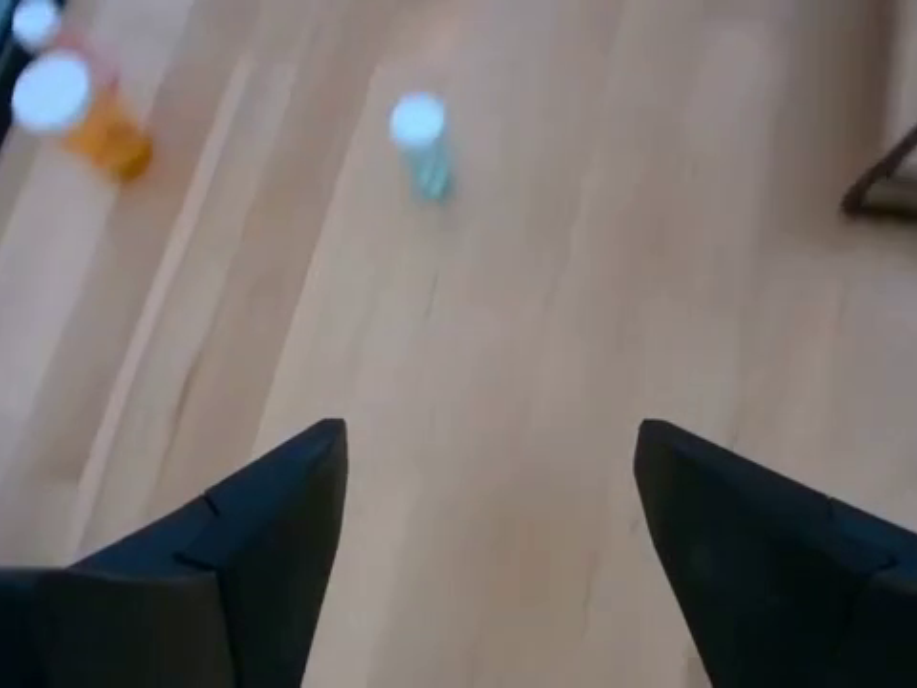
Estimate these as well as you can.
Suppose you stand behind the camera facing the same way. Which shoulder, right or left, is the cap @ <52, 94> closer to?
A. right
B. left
B

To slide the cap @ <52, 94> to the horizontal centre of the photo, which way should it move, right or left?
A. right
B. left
A

